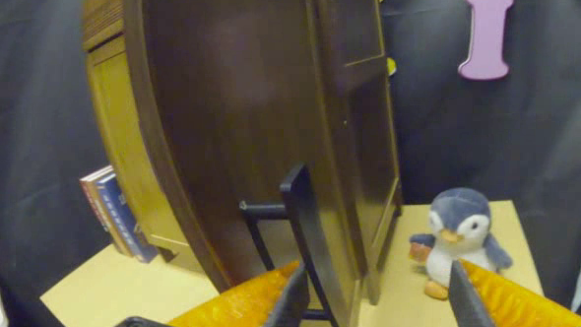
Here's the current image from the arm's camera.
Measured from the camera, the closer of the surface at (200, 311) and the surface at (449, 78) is the surface at (200, 311).
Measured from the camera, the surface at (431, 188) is 77.4 cm away.
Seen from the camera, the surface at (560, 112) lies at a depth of 56.4 cm.
